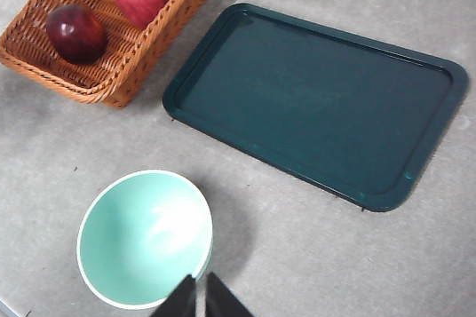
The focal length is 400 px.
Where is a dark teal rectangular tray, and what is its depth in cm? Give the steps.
Pixel: (348, 112)
Endpoints: (202, 40), (434, 147)
Apparent span = √((434 − 202)² + (147 − 40)²) = 255 px
Actual span ≈ 26.8 cm
Distance = focal length × actual span / apparent span = 400 × 26.8 / 255 = 42.0 cm
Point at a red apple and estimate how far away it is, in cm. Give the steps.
Pixel: (76, 32)
Endpoints: (55, 47), (98, 20)
Apparent span = √((98 − 55)² + (47 − 20)²) = 51 px
Actual span ≈ 5.8 cm
Distance = focal length × actual span / apparent span = 400 × 5.8 / 51 = 45.5 cm
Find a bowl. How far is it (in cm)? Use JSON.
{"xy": [145, 231], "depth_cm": 39.3}
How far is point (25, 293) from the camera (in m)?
0.405
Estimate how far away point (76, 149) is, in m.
0.461
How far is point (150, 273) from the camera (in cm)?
36.7
